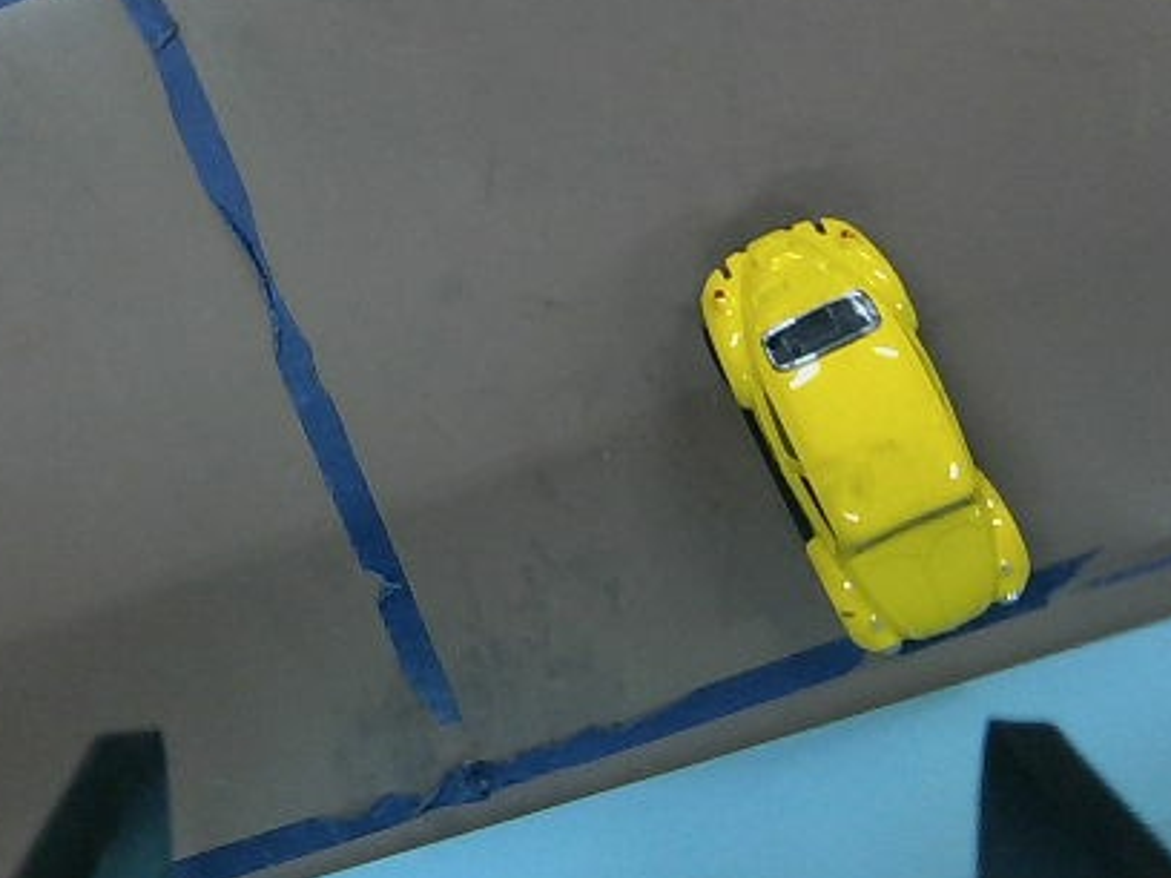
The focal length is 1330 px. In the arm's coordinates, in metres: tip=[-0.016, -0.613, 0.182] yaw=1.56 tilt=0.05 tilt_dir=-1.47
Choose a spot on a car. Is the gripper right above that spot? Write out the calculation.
Car: pixel (905, 523)
Going straight down, the gripper lands at: (553, 435)
Error right in the image ≈ 0.080 m
Error up in the image ≈ -0.013 m
Image right, in the arm's axes = (cos(yaw), sin(yaw)) = (cos(1.56), sin(1.56)) = (0.011, 1.000)
Image up, in the arm's axes = (-sin(yaw), cos(yaw)) = (-1.000, 0.011)
Move = error right × image right + error up × image up = 0.080 × (0.011, 1.000) + (-0.013) × (-1.000, 0.011) = (0.014, 0.080) m
New position = tip + move = (-0.016, -0.613) + (0.014, 0.080) = (-0.002, -0.533) m
Length of the move = √(0.014² + 0.080²) = 0.081 m
Lined up (within 0.02 m)? 0.081 ≥ 0.02, so no
